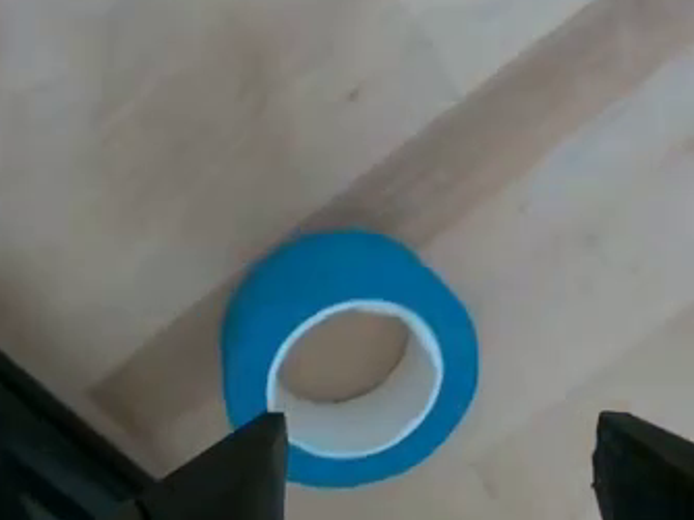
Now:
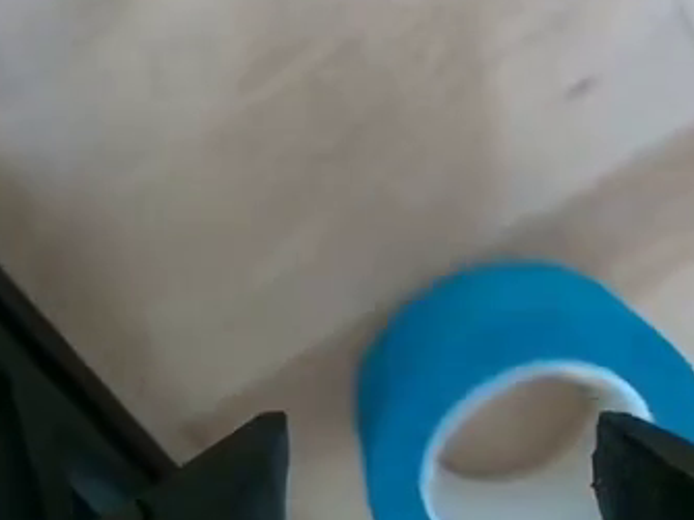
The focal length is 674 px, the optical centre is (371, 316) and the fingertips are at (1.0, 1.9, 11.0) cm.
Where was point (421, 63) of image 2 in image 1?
[229, 86]
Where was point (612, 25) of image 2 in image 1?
[368, 47]
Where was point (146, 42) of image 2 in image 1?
[12, 92]
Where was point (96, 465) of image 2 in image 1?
[29, 436]
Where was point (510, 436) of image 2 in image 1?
[345, 364]
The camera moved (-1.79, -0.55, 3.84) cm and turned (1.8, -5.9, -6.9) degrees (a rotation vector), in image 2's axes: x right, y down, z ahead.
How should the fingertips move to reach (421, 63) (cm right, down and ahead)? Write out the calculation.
Match in image 1: (229, 86)
Lens distortion: small
Without the rotation = (229, 86) rotated by (-1.8, 5.9, 6.9) degrees = (328, 102)
Shift in x = 328 - 421 = -93 px
Pixels from centre = 328 - 371 = -43 px
Depth = (focal length · move right - pixels from centre · move ahead) / shift = (674 · (-1.79) - (-43) · 3.84) / (-93) = (-1206.46 - (-165.12)) / (-93) = -1041.34 / (-93) = 11.2 cm
Right of the camera = (x - centre x) · depth / focal length = (421 - 371) · 11.2 / 674 = 0.8 cm
Down from the camera = (y - centre y) · depth / focal length = (63 - 316) · 11.2 / 674 = -4.2 cm
Offset = (right, down, depth) - fingertips = (0.8, -4.2, 11.2) - (1.0, 1.9, 11.0) = (-0.2, -6.1, 0.2) cm
Between the fingers? no
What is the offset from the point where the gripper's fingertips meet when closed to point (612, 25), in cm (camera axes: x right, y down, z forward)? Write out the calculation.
Match in image 1: (368, 47)
Lens distortion: small
Without the rotation = (368, 47) rotated by (-1.8, 5.9, 6.9) degrees = (468, 75)
Shift in x = 468 - 612 = -144 px
Pixels from centre = 468 - 371 = 97 px
Depth = (focal length · move right - pixels from centre · move ahead) / shift = (674 · (-1.79) - 97 · 3.84) / (-144) = (-1206.46 - 372.48) / (-144) = -1578.94 / (-144) = 11.0 cm
Right of the camera = (x - centre x) · depth / focal length = (612 - 371) · 11.0 / 674 = 3.9 cm
Down from the camera = (y - centre y) · depth / focal length = (25 - 316) · 11.0 / 674 = -4.7 cm
Offset = (right, down, depth) - fingertips = (3.9, -4.7, 11.0) - (1.0, 1.9, 11.0) = (2.9, -6.6, 0.0) cm
Between the fingers? no
